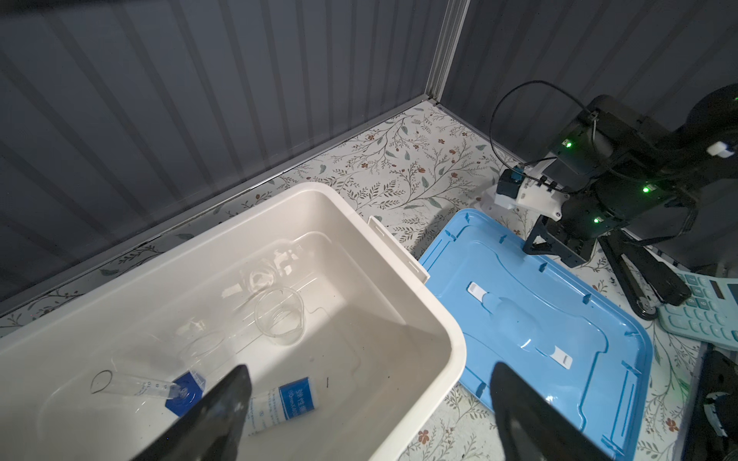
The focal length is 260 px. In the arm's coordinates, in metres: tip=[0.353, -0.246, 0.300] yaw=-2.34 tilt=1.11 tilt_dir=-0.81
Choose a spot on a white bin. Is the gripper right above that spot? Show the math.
White bin: pixel (380, 349)
Spot straight below the gripper: (352, 421)
Gap right in the picture ≈ 0.038 m
Gap up in the picture ≈ 0.077 m
Picture right, in the arm's axes = (cos(yaw), sin(yaw)) = (cos(-2.34), sin(-2.34)) = (-0.696, -0.718)
Picture up, in the arm's axes = (-sin(yaw), cos(yaw)) = (0.718, -0.696)
Move = gap right × picture right + gap up × picture up = 0.038 × (-0.696, -0.718) + 0.077 × (0.718, -0.696) = (0.029, -0.081) m
Target = tip + move = (0.353, -0.246) + (0.029, -0.081) = (0.382, -0.327) m
Length of the move = √(0.029² + (-0.081)²) = 0.086 m
Lined up (within 0.02 m)? 0.086 ≥ 0.02, so no
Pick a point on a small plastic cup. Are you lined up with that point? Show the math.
Small plastic cup: pixel (280, 308)
Spot straight below the gripper: (352, 421)
Gap right in the picture ≈ -0.109 m
Gap up in the picture ≈ 0.130 m
Picture right, in the arm's axes = (cos(yaw), sin(yaw)) = (cos(-2.34), sin(-2.34)) = (-0.696, -0.718)
Picture up, in the arm's axes = (-sin(yaw), cos(yaw)) = (0.718, -0.696)
Move = gap right × picture right + gap up × picture up = -0.109 × (-0.696, -0.718) + 0.130 × (0.718, -0.696) = (0.169, -0.012) m
Target = tip + move = (0.353, -0.246) + (0.169, -0.012) = (0.522, -0.258) m
Length of the move = √(0.169² + (-0.012)²) = 0.169 m
Lined up (within 0.02 m)? 0.169 ≥ 0.02, so no
